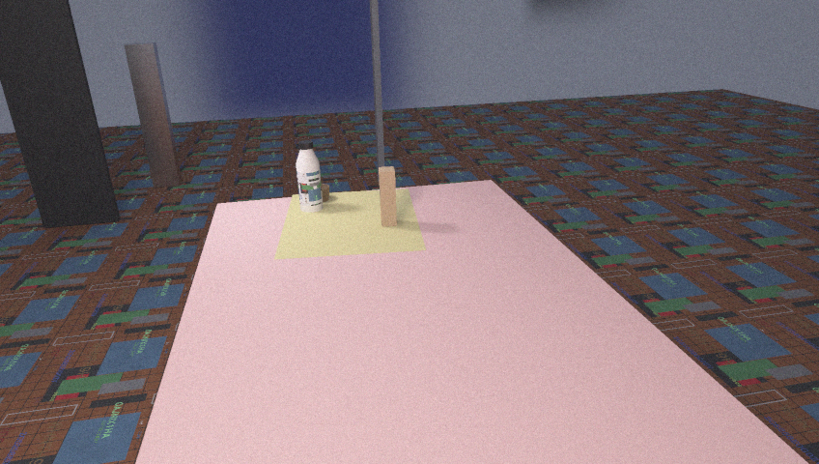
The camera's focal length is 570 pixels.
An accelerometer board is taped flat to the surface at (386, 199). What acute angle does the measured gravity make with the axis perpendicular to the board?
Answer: 90 degrees
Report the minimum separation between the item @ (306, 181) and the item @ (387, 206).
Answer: 155 mm
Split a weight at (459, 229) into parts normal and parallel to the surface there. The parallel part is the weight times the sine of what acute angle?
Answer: 0 degrees
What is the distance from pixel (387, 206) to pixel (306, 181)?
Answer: 201 mm
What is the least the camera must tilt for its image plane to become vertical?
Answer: 23 degrees
